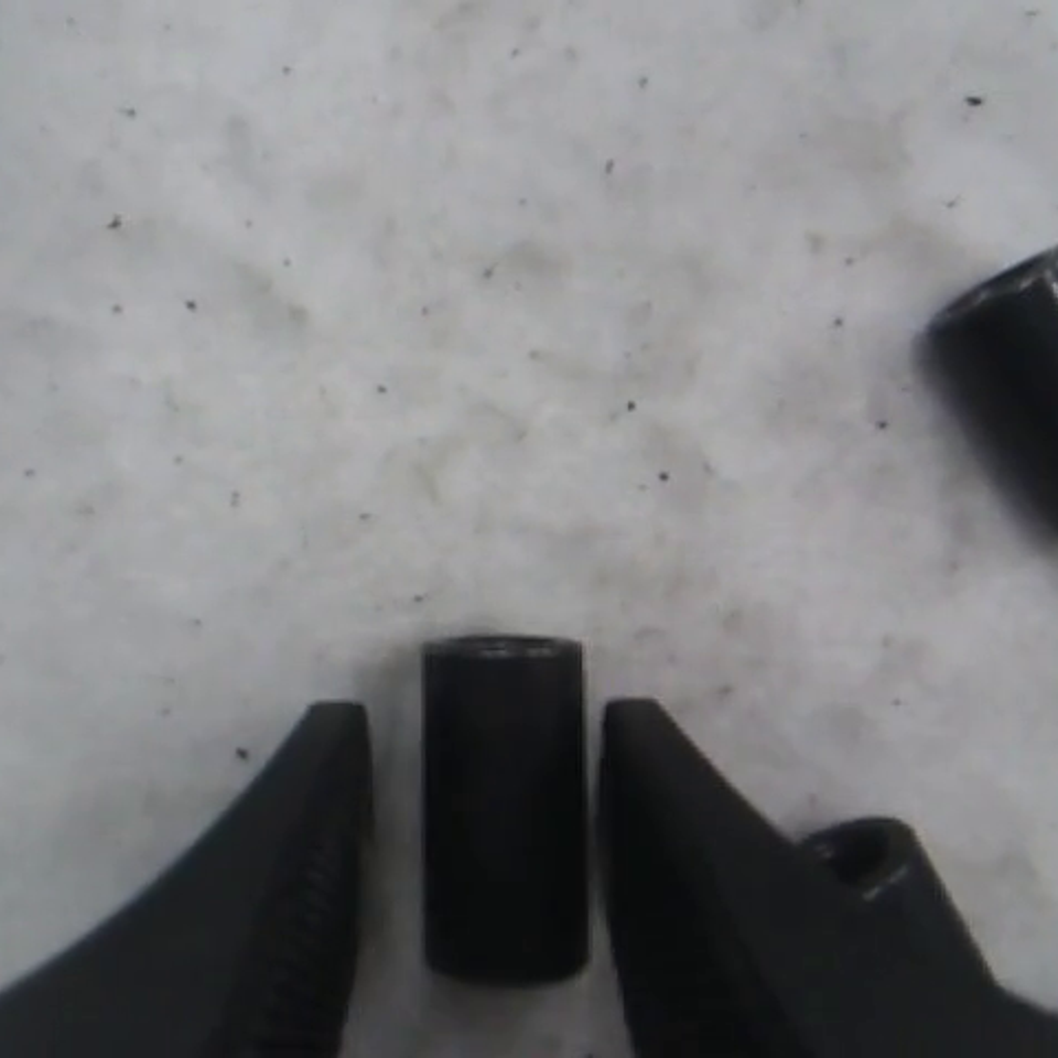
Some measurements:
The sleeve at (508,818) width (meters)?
Something like 0.017 m.
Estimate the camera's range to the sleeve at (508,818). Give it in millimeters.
Around 108 mm.
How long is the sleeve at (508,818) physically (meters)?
Estimated 0.034 m.
